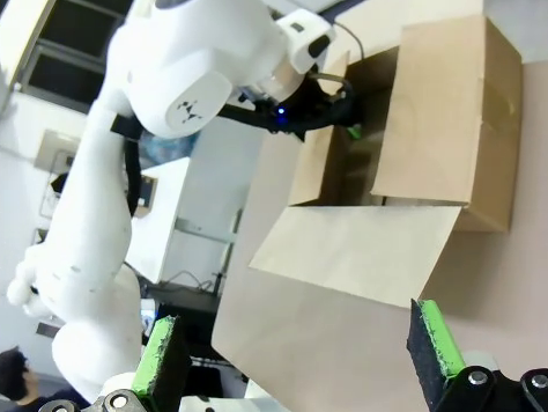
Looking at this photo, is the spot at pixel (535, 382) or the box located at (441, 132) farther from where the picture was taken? box located at (441, 132)
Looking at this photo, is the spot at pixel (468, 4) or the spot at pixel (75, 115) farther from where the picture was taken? spot at pixel (75, 115)
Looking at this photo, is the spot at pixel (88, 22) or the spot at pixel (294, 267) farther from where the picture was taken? spot at pixel (88, 22)
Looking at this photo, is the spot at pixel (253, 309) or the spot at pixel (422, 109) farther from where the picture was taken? spot at pixel (253, 309)
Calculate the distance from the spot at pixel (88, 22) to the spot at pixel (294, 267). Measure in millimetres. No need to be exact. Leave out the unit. 5560
